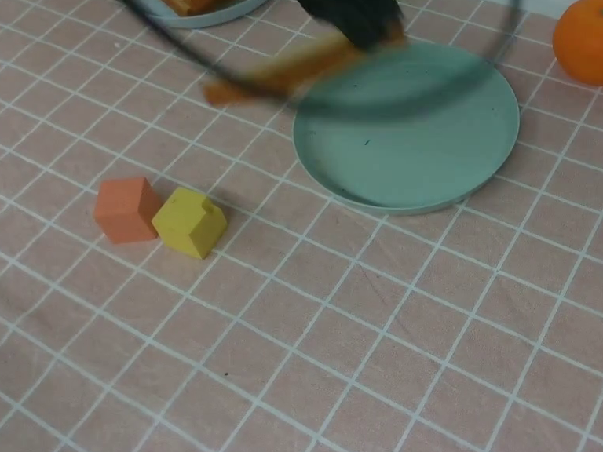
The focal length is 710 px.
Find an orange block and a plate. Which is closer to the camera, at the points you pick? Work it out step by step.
Orange block: at (129, 202), depth: about 54.5 cm
Plate: at (398, 165), depth: about 60.2 cm
Comparison: 54.5 < 60.2
Closer to the camera: orange block
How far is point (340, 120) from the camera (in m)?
0.634
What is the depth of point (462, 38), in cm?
71.6
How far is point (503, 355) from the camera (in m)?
0.475
